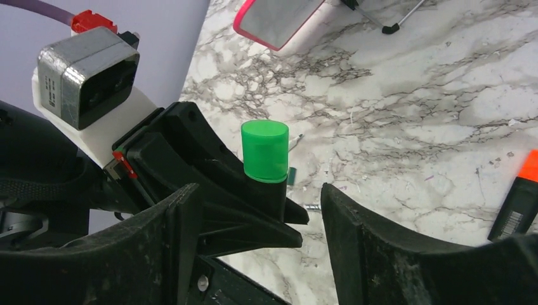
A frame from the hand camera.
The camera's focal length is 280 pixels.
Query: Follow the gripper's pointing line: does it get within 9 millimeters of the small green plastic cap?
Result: nope
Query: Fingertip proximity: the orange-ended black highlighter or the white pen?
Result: the orange-ended black highlighter
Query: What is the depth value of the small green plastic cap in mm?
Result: about 149 millimeters
